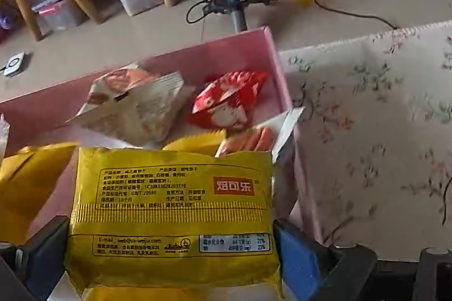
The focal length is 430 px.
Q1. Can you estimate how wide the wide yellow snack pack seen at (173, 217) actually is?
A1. Approx. 4.5 cm

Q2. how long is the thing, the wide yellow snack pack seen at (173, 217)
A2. Approx. 6.4 cm

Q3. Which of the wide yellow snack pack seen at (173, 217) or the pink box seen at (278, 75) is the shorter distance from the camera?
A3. The wide yellow snack pack

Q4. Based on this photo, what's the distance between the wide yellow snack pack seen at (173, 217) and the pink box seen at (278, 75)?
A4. Approx. 15.9 cm

